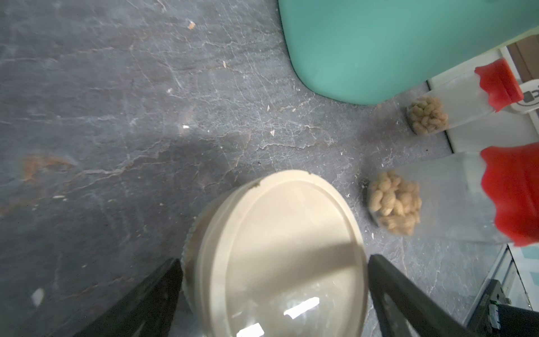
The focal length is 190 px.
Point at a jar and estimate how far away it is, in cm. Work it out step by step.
Pixel: (481, 91)
Endpoints: (452, 79), (471, 120)
Apparent span = √((471 − 452)² + (120 − 79)²) = 45 px
True span ≈ 6.9 cm
Depth = focal length × true span ÷ apparent span = 190 × 6.9 ÷ 45 = 29.1 cm
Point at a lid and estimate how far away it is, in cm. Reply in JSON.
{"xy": [281, 261], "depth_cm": 7.8}
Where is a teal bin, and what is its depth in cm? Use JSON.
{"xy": [365, 48], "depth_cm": 16.2}
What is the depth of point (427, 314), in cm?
5.9
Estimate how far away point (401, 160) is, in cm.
30.6
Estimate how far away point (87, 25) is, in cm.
12.1
